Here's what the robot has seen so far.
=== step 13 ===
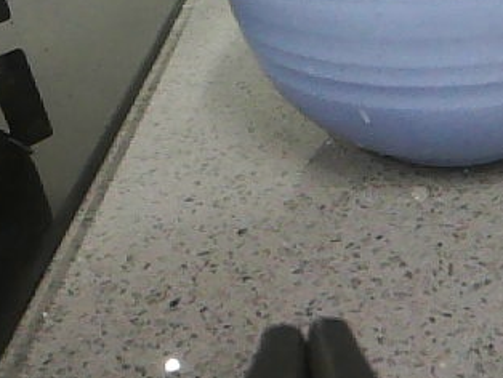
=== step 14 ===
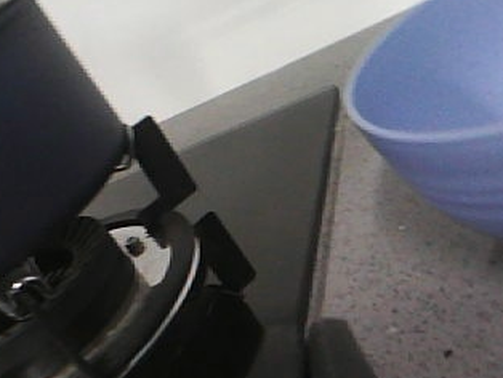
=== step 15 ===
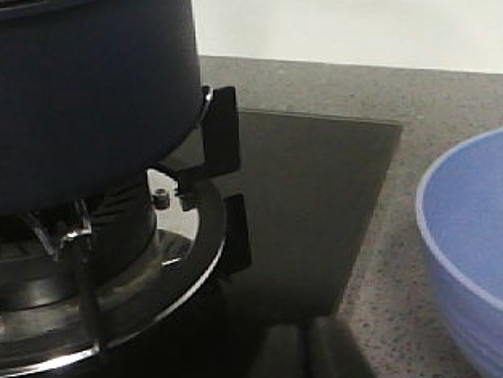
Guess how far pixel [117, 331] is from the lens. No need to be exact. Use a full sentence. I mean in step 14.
Relative to the camera, pixel [117, 331] sits at a depth of 353 millimeters.
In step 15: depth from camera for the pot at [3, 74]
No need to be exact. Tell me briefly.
The pot at [3, 74] sits 279 millimeters from the camera.
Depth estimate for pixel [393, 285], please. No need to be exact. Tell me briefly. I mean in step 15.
The depth of pixel [393, 285] is 359 millimeters.
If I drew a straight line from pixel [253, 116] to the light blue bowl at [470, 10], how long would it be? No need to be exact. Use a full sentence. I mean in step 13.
Measured in 3D, the distance from pixel [253, 116] to the light blue bowl at [470, 10] is 136 millimeters.
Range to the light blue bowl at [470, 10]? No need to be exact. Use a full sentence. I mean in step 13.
The depth of the light blue bowl at [470, 10] is 178 millimeters.
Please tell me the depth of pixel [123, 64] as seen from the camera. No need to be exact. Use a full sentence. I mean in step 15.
Relative to the camera, pixel [123, 64] sits at a depth of 302 millimeters.
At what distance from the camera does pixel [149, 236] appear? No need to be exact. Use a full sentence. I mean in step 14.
Seen from the camera, pixel [149, 236] lies at a depth of 425 millimeters.
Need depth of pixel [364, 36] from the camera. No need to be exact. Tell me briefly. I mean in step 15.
Pixel [364, 36] has a depth from the camera of 584 millimeters.
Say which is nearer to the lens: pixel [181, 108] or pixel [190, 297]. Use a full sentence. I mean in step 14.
In the depth comparison of pixel [181, 108] and pixel [190, 297], the closer one is pixel [190, 297].
